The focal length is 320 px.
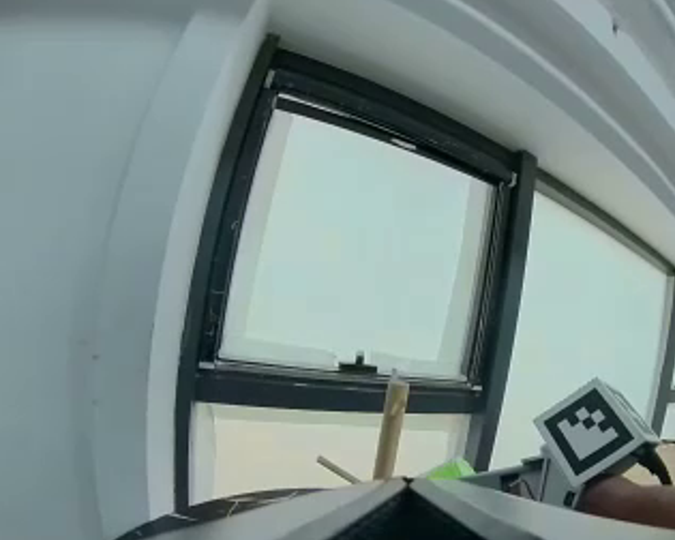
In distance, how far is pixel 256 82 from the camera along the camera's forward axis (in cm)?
80.6

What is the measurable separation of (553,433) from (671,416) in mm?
2959

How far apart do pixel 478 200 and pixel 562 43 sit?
591mm

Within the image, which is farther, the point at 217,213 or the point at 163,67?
the point at 217,213

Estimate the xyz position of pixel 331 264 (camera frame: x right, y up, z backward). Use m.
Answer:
(-0.019, 0.016, -0.945)

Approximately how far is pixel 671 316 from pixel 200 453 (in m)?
2.758

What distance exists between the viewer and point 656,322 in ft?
4.810

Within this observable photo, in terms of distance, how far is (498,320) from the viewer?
3.180 feet

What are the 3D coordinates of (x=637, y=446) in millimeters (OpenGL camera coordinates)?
(204, -119, -141)

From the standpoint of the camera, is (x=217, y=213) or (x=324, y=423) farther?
(x=324, y=423)

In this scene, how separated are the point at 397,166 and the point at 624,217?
122.3cm

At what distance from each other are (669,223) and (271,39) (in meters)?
1.814

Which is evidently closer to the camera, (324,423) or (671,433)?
(324,423)

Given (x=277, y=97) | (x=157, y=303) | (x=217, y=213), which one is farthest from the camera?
(x=277, y=97)

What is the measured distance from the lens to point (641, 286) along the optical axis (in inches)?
55.35

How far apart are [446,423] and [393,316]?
0.426 meters

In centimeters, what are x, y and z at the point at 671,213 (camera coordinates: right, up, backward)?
(144.7, 32.2, -97.1)

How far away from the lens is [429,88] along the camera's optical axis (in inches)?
35.31

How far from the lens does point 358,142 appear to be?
97.6 cm

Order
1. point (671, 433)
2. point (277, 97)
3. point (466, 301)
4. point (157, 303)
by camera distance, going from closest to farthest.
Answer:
point (157, 303) < point (277, 97) < point (466, 301) < point (671, 433)

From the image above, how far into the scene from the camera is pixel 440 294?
1033mm

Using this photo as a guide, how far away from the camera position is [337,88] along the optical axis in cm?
88.9

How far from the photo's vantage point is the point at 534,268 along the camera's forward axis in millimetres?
1124
